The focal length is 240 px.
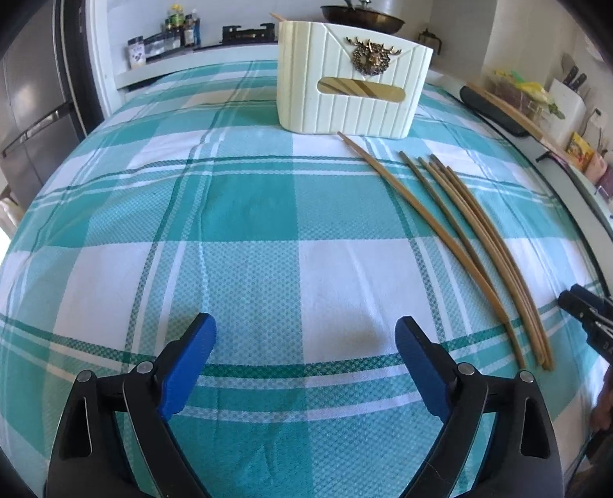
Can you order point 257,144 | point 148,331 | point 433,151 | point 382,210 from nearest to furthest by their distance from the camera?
point 148,331 → point 382,210 → point 257,144 → point 433,151

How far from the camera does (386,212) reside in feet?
0.565

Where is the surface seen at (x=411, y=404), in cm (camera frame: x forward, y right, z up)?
(9.3, 5.2, -7.7)

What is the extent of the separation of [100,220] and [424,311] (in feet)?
0.817

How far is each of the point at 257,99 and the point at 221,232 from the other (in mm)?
261

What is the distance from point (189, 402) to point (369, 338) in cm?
9.5

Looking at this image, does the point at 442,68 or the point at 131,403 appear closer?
the point at 131,403

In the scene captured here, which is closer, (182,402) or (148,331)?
(182,402)

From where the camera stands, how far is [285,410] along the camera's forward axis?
0.298 ft

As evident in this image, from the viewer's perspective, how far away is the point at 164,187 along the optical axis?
172 mm

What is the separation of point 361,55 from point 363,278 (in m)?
0.199

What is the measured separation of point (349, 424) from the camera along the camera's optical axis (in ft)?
0.287

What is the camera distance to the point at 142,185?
173 mm

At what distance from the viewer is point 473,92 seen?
414 mm

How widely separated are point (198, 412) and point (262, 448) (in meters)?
0.034

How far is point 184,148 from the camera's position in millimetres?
210

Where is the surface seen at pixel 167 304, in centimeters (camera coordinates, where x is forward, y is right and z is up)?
(11.5, -7.7, -3.1)

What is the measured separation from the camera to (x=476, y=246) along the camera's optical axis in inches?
6.30

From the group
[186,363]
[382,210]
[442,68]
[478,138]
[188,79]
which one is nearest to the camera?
[186,363]

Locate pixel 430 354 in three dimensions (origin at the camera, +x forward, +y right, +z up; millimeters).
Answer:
(76, 47, -39)

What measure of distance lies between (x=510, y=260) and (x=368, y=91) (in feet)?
0.682

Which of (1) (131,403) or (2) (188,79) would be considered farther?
(2) (188,79)

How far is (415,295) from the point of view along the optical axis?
131mm
